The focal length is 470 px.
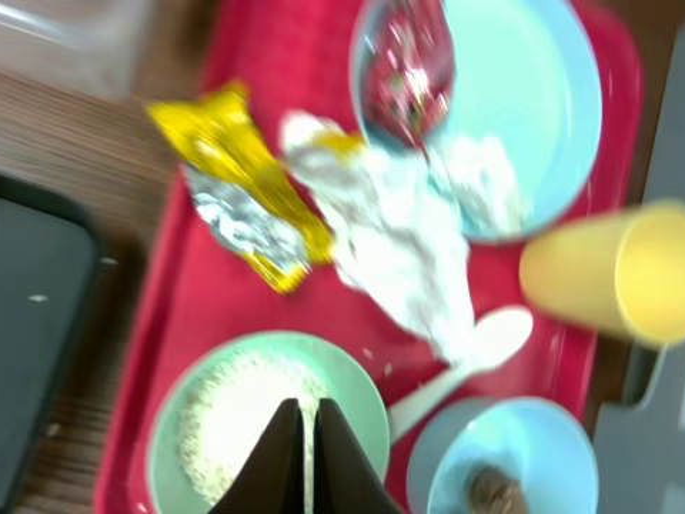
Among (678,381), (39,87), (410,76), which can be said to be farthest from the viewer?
(678,381)

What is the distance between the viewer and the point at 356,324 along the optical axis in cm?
28.6

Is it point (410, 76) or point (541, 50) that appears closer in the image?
point (410, 76)

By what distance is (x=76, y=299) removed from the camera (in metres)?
0.233

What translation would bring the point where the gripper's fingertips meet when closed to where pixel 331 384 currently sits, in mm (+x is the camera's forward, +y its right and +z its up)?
(171, 1, -39)

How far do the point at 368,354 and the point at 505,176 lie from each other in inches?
5.31

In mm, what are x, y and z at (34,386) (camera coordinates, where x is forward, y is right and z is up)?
(226, -158, -66)

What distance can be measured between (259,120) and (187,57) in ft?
0.172

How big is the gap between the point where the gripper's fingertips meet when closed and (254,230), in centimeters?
17.0

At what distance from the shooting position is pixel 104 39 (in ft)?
0.792

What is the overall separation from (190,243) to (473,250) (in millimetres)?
181

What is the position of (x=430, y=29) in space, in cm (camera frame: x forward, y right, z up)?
(27.7, 5.2, 13.5)

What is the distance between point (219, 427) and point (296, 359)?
56 mm

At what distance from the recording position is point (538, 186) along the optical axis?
1.073ft

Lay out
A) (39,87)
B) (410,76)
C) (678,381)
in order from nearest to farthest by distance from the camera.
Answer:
(39,87)
(410,76)
(678,381)

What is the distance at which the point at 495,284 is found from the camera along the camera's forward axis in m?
0.320

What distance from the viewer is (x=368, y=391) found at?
24.3 cm

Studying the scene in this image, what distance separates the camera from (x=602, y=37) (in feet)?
1.138

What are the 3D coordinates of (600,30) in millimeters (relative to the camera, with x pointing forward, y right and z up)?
(345, 186, 164)

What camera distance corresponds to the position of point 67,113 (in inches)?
9.26

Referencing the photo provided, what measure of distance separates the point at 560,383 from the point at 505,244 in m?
0.107

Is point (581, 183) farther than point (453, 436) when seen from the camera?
Yes

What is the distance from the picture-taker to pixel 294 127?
0.836 feet

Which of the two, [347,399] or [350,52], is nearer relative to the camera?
[347,399]

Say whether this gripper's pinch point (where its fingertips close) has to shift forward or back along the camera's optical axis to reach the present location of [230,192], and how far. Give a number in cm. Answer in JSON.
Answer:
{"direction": "forward", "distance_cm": 15.0}

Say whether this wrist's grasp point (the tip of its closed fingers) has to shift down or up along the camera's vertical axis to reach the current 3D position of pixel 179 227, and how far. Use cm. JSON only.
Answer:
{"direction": "up", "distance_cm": 5.0}

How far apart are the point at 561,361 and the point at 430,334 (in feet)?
0.424
